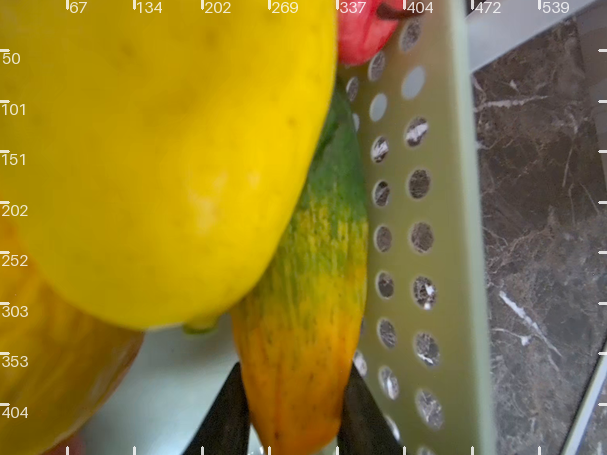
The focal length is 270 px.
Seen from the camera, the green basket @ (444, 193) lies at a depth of 7.3cm.
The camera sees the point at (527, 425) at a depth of 20.2cm.
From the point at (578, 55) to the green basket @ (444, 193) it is 33.8cm.
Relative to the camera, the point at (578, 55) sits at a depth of 26.8cm.
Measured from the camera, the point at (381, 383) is 9.4cm away.
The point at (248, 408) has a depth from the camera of 7.9cm.
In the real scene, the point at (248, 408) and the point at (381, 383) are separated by 4.6cm, point to point.
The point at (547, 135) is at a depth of 23.7cm.
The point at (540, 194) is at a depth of 22.8cm.
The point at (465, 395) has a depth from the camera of 6.9cm.
